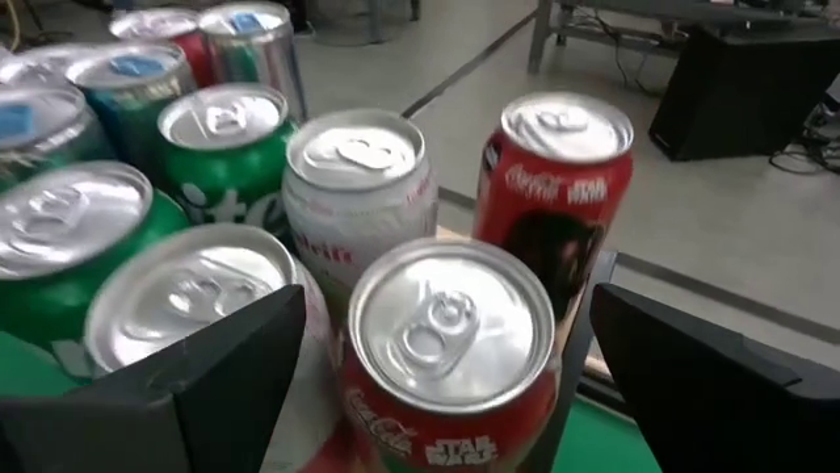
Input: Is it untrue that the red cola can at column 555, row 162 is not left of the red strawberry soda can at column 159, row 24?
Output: No.
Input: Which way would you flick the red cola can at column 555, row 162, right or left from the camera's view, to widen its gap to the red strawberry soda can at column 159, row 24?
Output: Right.
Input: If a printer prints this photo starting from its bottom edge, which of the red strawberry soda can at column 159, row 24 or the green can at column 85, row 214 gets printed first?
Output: The green can.
